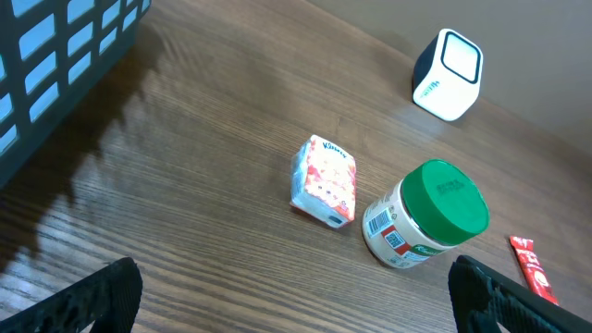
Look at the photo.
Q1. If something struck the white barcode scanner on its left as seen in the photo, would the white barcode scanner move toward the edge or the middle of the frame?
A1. the edge

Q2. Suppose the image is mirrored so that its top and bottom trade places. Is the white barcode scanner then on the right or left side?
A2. right

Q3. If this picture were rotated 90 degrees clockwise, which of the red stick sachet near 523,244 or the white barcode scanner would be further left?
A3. the red stick sachet

